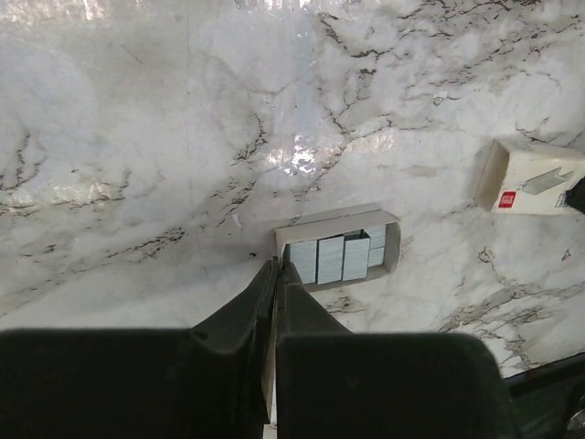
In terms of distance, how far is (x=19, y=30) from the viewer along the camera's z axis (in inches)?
4.14

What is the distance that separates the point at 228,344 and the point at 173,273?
0.095 metres

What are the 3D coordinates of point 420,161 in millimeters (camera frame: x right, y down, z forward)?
(58, -29, 166)

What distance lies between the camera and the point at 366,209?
0.169 metres

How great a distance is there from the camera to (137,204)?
0.449 ft

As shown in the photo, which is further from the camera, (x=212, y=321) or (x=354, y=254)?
(x=354, y=254)

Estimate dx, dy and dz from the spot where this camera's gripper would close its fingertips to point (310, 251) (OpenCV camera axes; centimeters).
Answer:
(1.3, -0.7, 0.5)

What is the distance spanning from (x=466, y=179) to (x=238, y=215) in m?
0.115

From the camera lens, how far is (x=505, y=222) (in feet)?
0.657

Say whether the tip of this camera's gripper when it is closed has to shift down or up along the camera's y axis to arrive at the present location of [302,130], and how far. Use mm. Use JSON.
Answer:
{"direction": "up", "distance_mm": 56}

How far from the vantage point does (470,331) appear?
0.236 m

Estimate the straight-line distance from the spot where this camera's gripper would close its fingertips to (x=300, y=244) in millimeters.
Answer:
13

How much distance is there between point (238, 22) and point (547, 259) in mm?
228

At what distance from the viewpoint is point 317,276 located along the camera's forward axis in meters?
0.161

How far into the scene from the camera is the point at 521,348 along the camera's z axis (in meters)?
0.265

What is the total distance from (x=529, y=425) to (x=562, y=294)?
0.153m

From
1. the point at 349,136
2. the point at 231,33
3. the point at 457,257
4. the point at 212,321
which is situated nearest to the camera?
the point at 212,321

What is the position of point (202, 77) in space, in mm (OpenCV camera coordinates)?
(-32, -51, 125)

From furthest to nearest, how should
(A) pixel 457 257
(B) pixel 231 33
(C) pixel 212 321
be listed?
(A) pixel 457 257 → (B) pixel 231 33 → (C) pixel 212 321

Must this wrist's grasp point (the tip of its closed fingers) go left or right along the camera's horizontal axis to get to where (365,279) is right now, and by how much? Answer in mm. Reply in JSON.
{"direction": "right", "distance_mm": 40}

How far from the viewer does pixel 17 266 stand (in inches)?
5.27

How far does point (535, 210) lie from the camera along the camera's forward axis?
178mm

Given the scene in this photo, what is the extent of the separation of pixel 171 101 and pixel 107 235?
0.058 m

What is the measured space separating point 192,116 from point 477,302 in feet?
0.658

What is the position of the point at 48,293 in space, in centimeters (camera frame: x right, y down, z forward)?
(-9.8, 2.8, 14.2)

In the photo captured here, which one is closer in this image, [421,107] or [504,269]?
[421,107]

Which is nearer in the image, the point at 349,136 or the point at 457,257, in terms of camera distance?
the point at 349,136
